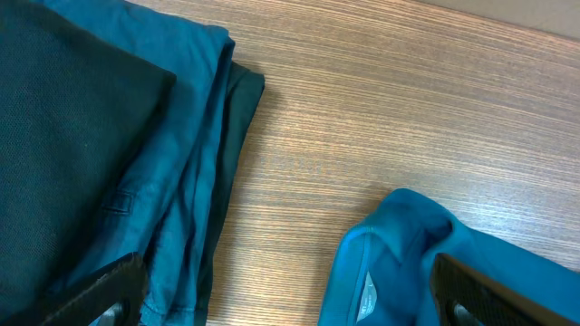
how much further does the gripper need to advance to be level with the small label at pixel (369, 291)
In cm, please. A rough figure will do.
12
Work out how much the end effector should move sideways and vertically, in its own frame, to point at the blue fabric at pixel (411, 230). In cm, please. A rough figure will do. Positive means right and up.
[11, -10]
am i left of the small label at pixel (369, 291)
yep
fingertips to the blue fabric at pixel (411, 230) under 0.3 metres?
yep
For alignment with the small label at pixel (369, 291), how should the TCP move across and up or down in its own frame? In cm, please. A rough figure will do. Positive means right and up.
[7, -15]
